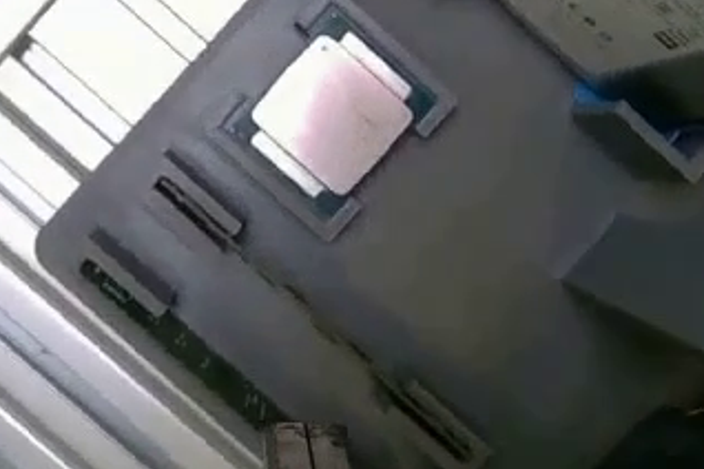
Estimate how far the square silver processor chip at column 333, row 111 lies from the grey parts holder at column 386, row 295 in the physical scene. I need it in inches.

about 2.6 in

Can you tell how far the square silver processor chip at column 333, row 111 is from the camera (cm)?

about 28.5 cm

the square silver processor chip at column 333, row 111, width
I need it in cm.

about 4.9 cm

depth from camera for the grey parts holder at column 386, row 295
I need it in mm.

about 301 mm

